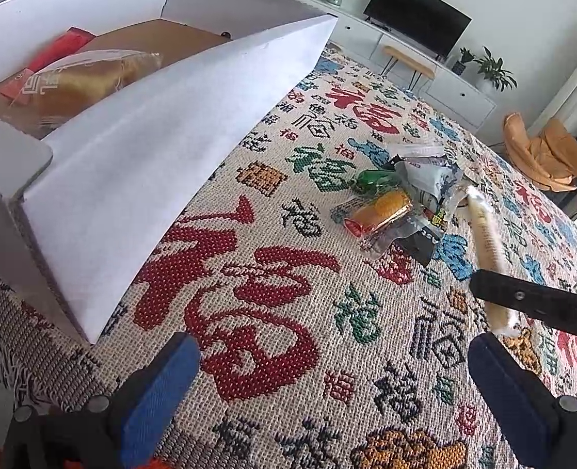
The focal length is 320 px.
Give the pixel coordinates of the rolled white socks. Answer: Not in this picture.
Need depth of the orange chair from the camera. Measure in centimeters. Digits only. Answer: 176.5
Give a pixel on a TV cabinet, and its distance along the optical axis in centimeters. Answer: (x=454, y=93), 234.0 centimeters
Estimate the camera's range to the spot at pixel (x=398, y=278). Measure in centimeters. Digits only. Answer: 23.0
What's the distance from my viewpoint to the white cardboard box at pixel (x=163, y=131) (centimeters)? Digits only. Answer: 12.1
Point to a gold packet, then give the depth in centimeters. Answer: (x=85, y=87), 17.2 centimeters
